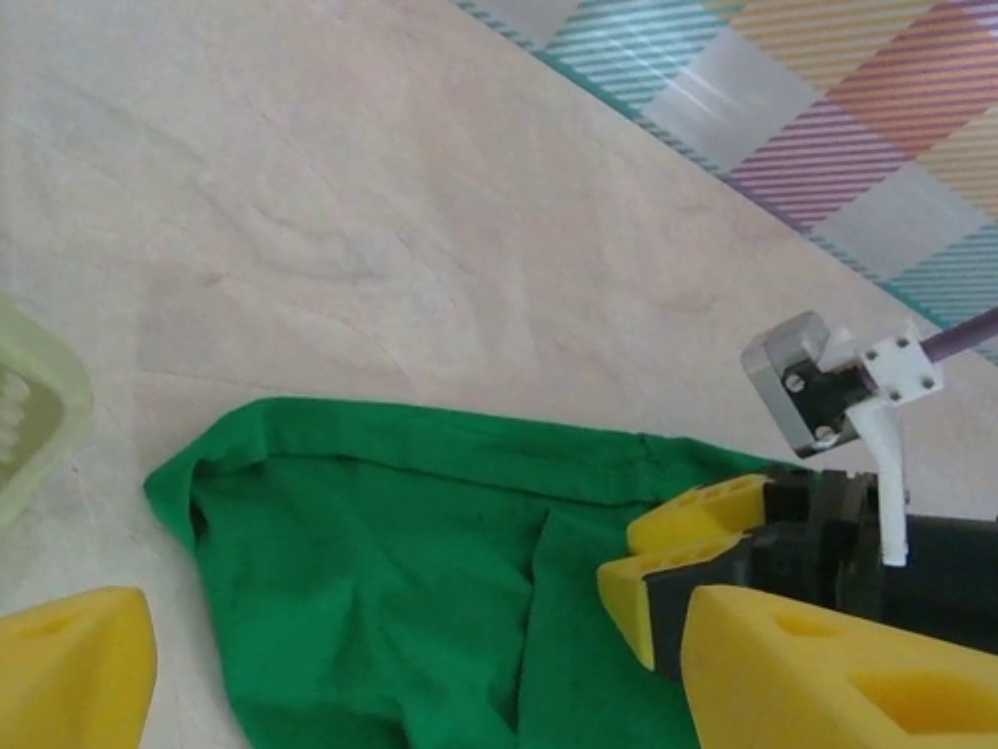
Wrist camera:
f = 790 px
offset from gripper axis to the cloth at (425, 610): 0.4 cm to the right; 14.8 cm down.
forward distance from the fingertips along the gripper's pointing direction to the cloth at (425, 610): 14.8 cm.
